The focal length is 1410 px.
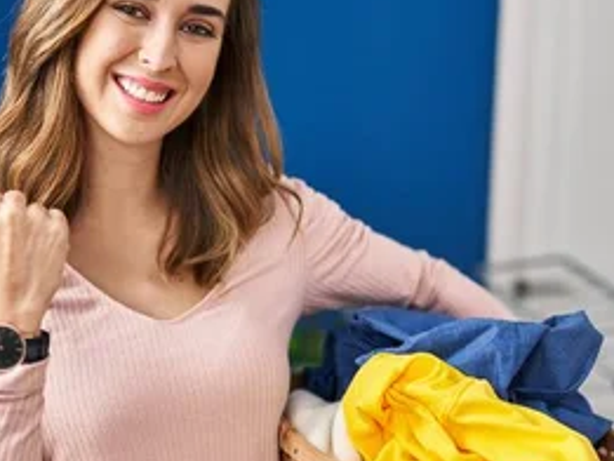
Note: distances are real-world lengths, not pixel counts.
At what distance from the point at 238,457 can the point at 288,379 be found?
109 mm

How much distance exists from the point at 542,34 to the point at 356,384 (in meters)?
2.64

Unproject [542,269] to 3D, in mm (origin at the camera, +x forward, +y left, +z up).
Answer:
(3924, -636, -108)

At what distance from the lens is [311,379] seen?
163cm

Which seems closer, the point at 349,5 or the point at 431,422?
the point at 431,422

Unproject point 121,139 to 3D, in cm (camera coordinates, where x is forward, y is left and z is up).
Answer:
(142, 19, 9)

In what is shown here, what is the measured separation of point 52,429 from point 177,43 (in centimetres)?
40

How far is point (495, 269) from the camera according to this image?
381 cm

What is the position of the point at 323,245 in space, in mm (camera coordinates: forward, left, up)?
(1610, -18, -18)

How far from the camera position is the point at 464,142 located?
3903 millimetres

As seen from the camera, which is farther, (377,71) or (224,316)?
(377,71)

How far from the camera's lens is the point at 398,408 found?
1.38m

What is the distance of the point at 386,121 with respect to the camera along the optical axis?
382cm

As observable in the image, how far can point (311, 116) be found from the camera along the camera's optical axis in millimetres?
3754

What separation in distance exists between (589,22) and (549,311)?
78 cm

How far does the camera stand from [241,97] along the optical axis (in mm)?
1560

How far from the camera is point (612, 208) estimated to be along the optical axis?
13.1 feet

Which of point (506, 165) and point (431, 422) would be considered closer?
point (431, 422)

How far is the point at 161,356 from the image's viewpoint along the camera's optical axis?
1.36m

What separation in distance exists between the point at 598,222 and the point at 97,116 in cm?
277

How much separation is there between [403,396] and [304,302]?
0.27 meters
